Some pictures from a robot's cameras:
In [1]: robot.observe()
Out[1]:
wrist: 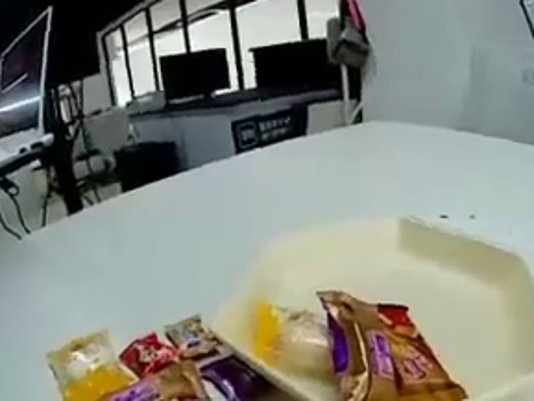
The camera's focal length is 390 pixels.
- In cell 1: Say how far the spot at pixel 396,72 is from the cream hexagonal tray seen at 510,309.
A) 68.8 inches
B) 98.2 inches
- B
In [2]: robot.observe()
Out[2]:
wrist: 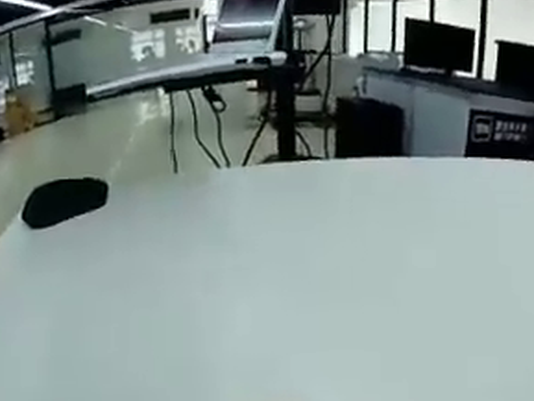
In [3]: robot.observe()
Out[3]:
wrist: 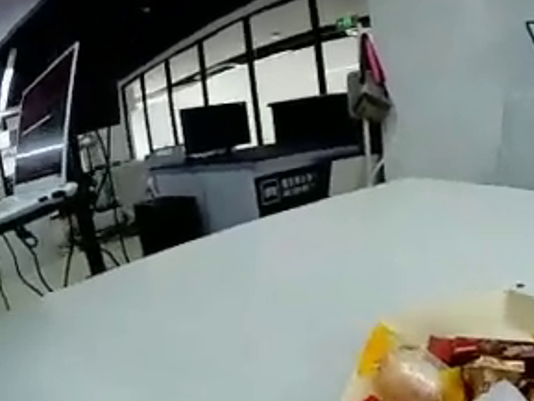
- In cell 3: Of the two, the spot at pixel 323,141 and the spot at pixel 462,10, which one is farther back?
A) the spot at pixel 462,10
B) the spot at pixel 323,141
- B
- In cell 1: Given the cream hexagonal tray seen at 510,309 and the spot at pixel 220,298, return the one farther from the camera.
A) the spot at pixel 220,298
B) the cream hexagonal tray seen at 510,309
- A
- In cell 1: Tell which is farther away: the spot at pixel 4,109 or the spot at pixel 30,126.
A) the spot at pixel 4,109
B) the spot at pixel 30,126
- A
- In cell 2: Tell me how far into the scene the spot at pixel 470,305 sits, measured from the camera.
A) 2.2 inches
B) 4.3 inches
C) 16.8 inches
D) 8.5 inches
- D
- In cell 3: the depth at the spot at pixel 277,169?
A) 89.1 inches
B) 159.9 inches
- A
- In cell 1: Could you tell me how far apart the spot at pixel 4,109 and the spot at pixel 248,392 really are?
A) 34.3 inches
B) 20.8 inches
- A
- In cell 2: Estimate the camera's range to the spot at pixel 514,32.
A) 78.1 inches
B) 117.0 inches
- B
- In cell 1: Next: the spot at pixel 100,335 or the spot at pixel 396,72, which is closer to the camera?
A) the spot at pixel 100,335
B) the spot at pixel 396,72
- A
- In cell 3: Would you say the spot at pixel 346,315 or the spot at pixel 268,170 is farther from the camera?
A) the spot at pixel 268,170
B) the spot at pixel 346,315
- A
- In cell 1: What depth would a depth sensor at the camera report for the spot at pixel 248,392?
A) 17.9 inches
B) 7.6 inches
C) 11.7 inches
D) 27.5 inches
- B
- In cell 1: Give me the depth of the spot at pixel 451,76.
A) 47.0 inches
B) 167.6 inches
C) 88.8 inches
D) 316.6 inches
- C
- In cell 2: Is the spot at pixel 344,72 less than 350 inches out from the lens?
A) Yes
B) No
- A
